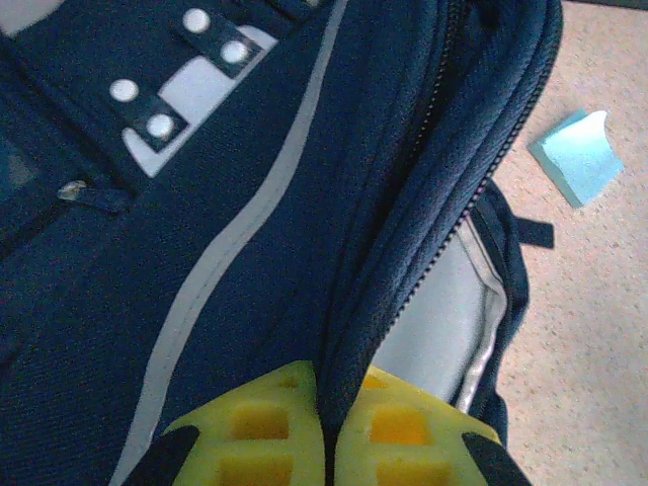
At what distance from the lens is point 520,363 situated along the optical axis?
336mm

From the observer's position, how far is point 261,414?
0.071m

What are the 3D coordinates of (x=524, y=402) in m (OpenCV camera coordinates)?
(0.170, 0.135, 0.330)

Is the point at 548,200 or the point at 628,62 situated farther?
the point at 628,62

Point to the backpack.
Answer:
[213,253]

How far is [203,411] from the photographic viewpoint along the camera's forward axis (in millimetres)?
68

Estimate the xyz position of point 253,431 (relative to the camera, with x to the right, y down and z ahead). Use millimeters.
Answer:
(-13, 34, 71)

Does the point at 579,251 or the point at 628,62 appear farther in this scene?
the point at 628,62

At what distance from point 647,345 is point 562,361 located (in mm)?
101

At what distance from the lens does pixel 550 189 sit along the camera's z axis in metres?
0.383

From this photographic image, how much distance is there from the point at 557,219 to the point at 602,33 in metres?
0.248

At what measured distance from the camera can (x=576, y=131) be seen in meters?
0.386

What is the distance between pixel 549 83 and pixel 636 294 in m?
0.231

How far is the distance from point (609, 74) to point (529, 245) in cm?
24.3

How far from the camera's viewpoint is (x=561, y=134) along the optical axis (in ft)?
1.248

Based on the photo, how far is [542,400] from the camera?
334 mm

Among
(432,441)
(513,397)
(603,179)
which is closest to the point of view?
(432,441)

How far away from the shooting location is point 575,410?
1.115ft
